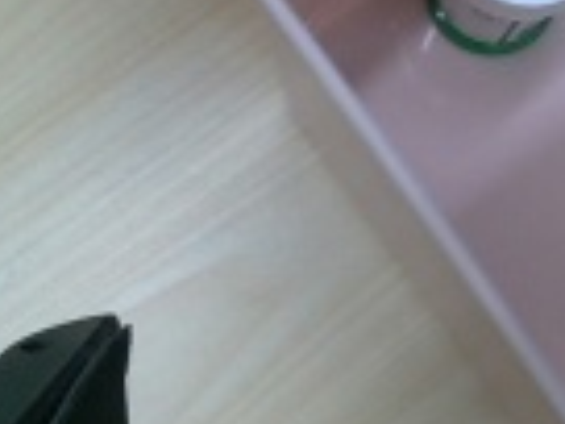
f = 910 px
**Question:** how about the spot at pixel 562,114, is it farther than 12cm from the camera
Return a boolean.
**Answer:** True

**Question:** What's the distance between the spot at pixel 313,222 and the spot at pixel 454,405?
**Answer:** 7.0cm

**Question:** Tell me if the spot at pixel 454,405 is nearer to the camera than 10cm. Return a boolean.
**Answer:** False

